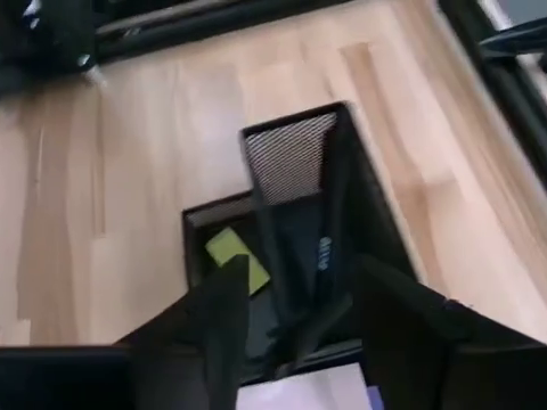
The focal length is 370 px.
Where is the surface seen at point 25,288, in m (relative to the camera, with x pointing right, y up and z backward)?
(-0.180, -0.061, -0.265)

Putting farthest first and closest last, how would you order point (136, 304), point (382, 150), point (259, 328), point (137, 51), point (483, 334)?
1. point (137, 51)
2. point (382, 150)
3. point (136, 304)
4. point (259, 328)
5. point (483, 334)

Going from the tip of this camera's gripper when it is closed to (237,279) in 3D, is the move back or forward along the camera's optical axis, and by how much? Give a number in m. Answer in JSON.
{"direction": "back", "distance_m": 0.024}

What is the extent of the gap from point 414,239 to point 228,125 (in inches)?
6.57

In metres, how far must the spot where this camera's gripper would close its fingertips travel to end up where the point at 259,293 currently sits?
0.132

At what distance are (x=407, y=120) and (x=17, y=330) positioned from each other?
32.0cm

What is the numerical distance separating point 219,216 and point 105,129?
14.4 cm

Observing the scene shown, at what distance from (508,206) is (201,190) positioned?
0.215 metres

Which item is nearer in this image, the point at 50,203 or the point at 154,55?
the point at 50,203

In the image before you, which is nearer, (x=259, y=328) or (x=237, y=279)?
(x=237, y=279)

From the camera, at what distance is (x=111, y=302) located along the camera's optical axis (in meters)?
0.253

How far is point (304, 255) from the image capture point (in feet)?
0.789

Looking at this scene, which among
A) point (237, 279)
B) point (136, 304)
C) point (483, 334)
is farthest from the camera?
point (136, 304)

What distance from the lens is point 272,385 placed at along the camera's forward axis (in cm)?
20.4

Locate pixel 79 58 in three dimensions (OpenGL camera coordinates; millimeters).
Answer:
(-169, 127, -317)

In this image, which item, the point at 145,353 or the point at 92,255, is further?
the point at 92,255

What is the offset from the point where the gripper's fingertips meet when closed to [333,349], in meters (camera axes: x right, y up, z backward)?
(0.023, -0.062, -0.095)

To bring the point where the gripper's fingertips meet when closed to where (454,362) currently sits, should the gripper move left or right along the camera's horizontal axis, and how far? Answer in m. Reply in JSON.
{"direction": "right", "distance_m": 0.018}

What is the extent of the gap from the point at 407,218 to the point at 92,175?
0.244 m

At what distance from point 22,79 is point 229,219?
238mm

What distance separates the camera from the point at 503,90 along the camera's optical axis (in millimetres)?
268

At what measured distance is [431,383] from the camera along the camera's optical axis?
0.065 m

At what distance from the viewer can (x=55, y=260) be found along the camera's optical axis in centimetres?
27.1

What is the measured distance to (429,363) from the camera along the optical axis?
0.066 meters

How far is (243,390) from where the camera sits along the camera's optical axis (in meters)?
0.205

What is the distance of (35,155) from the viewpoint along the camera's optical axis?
0.313 metres

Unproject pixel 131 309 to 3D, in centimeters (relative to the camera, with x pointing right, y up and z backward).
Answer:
(-9.7, -7.1, -24.9)
